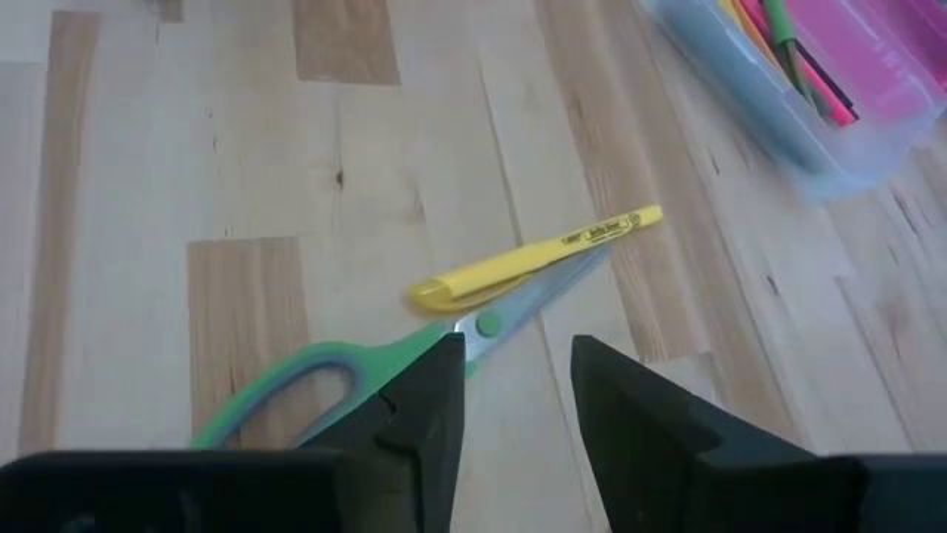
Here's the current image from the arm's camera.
the green-handled scissors located at x=341, y=376 alignment move from the tool axis - Left: 0.058 m; down: 0.040 m
the yellow highlighter located at x=534, y=255 sideways distance from gripper - Right: 0.016 m
fingertip plane to the green-handled scissors located at x=341, y=376 - 0.052 m
